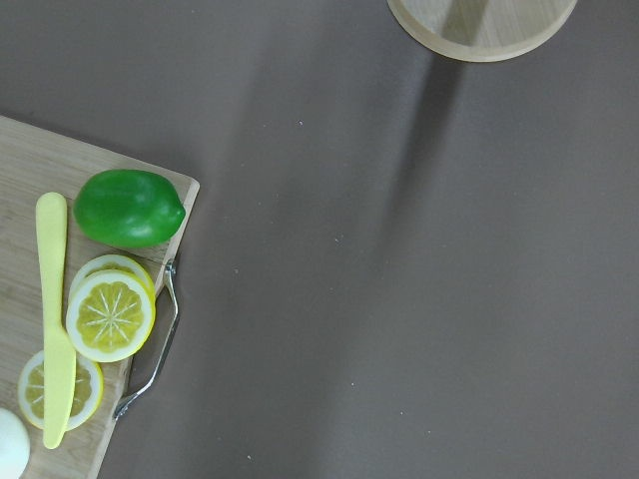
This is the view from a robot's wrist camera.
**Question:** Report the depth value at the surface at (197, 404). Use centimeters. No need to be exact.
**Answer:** 33 centimeters

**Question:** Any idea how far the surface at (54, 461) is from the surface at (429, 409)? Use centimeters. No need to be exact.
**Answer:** 26 centimeters

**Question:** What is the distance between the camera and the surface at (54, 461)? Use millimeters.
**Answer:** 315 millimeters

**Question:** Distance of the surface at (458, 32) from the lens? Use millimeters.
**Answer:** 334 millimeters

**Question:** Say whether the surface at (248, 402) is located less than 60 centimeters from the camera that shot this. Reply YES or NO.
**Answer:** YES

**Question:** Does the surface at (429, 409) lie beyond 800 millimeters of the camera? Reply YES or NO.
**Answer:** NO

